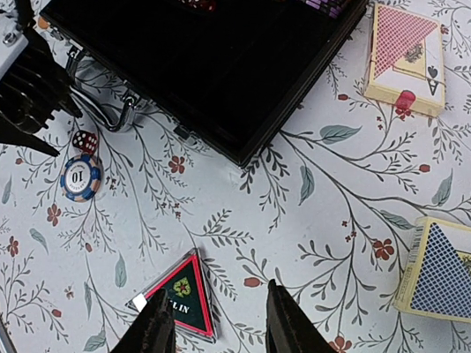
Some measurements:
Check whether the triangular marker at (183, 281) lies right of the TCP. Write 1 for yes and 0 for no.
0
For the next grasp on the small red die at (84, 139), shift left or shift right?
left
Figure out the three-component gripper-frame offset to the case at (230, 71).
1.0 cm right, 4.5 cm up and 15.7 cm forward
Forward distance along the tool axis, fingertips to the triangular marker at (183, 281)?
7.3 cm
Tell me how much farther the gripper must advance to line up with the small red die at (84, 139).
16.7 cm
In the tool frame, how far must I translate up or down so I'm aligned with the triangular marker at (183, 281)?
7.9 cm down
